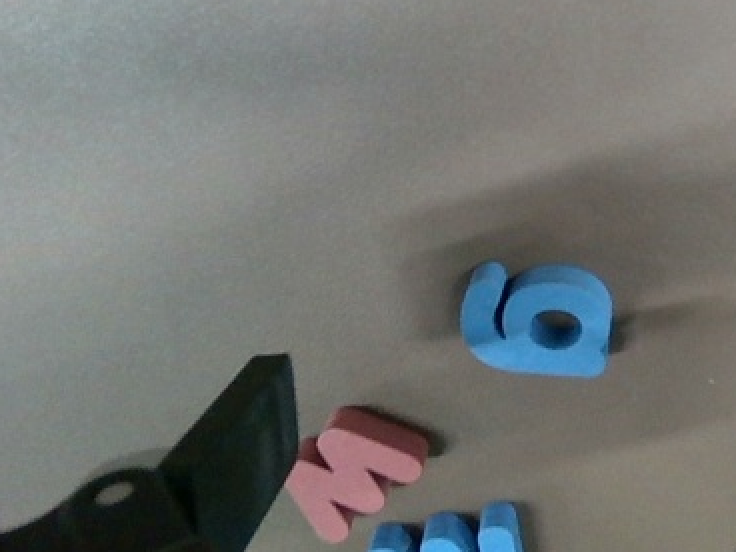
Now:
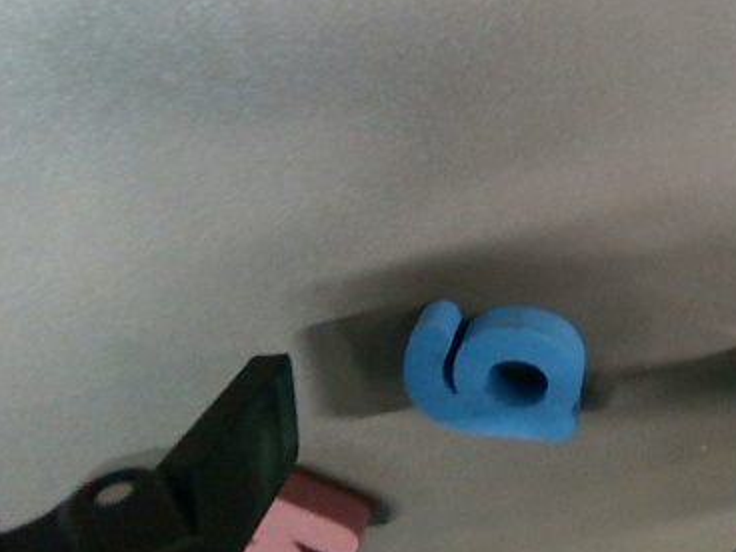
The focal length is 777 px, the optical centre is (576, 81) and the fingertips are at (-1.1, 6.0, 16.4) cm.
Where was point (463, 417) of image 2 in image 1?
[510, 358]
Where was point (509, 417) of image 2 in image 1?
[549, 357]
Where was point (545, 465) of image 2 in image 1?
[580, 395]
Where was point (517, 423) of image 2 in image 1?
[556, 362]
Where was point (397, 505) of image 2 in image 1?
[452, 437]
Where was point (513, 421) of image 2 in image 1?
[552, 360]
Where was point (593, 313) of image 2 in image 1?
[617, 266]
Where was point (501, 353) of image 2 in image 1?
[542, 304]
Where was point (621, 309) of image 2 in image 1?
[640, 261]
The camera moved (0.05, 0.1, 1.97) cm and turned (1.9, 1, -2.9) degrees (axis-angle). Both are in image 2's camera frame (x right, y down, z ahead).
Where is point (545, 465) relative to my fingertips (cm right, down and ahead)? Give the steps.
Match in image 1: (580, 395)
Lens distortion: small
Without the rotation = (580, 395) rotated by (-1.9, -1, 2.9) degrees = (550, 425)
Shift in y = 425 - 465 = -40 px
Pixels from centre = 425 - 81 = 344 px
Depth = (focal length * move down - pixels from centre * move ahead) / shift = (777 * 0.1 - 344 * 1.97) / (-40) = (77.7 - 677.68) / (-40) = -599.98 / (-40) = 15.0 cm
Right of the camera = (x - centre x) * depth / focal length = (545 - 576) * 15.0 / 777 = -0.6 cm
Down from the camera = (y - centre y) * depth / focal length = (465 - 81) * 15.0 / 777 = 7.4 cm
From the fingertips = (right, down, depth) - fingertips = (-0.6, 7.4, 15.0) - (-1.1, 6.0, 16.4) = (0.5, 1.4, -1.4) cm
Between the fingers? maybe
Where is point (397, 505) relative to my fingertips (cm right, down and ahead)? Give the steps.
Match in image 1: (452, 437)
Lens distortion: small
Without the rotation = (452, 437) rotated by (-1.9, -1, 2.9) degrees = (417, 463)
Shift in y = 463 - 505 = -42 px
Pixels from centre = 463 - 81 = 382 px
Depth = (focal length * move down - pixels from centre * move ahead) / shift = (777 * 0.1 - 382 * 1.97) / (-42) = (77.7 - 752.54) / (-42) = -674.84 / (-42) = 16.1 cm
Right of the camera = (x - centre x) * depth / focal length = (397 - 576) * 16.1 / 777 = -3.7 cm
Down from the camera = (y - centre y) * depth / focal length = (505 - 81) * 16.1 / 777 = 8.8 cm
From the fingertips = (right, down, depth) - fingertips = (-3.7, 8.8, 16.1) - (-1.1, 6.0, 16.4) = (-2.6, 2.8, -0.3) cm
Between the fingers? no
